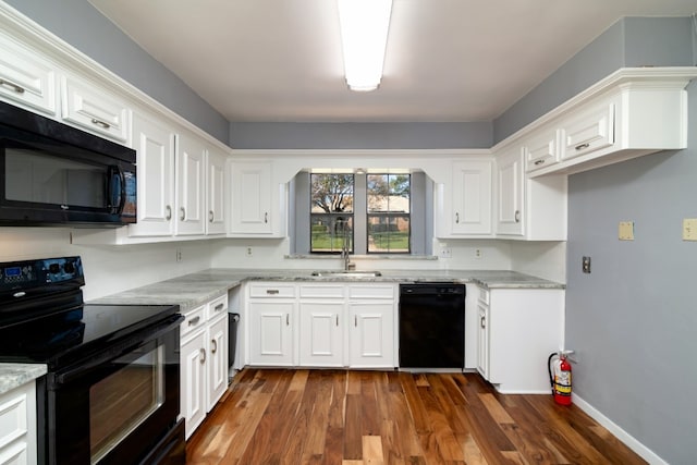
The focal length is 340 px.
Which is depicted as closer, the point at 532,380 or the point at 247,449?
the point at 247,449

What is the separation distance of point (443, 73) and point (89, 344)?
2632mm

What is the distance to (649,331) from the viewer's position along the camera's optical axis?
1.93 meters

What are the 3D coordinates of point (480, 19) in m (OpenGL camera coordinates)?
(0.73, 1.18, -1.87)

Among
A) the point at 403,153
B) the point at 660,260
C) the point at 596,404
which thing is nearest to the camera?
the point at 660,260

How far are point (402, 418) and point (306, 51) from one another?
259 cm

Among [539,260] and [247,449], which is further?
[539,260]

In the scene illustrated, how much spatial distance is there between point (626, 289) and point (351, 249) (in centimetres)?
317

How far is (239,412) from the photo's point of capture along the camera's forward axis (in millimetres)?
2449

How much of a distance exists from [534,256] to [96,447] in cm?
335

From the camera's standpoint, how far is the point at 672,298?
5.90 feet

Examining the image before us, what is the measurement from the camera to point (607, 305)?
2260 mm

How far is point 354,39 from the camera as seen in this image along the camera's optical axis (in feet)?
5.97

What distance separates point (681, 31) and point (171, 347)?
3.26 meters

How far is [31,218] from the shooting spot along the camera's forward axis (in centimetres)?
124

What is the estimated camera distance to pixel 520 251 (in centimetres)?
344

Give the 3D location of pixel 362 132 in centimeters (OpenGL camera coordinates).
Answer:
(14, 107, -358)

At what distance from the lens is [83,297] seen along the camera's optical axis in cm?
190

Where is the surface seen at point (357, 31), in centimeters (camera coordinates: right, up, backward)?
(5, 104, -173)

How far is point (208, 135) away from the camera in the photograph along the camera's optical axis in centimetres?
280

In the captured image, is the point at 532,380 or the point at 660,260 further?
the point at 532,380

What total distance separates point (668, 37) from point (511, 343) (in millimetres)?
2233

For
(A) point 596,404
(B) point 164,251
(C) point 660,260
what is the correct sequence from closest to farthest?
(C) point 660,260
(A) point 596,404
(B) point 164,251
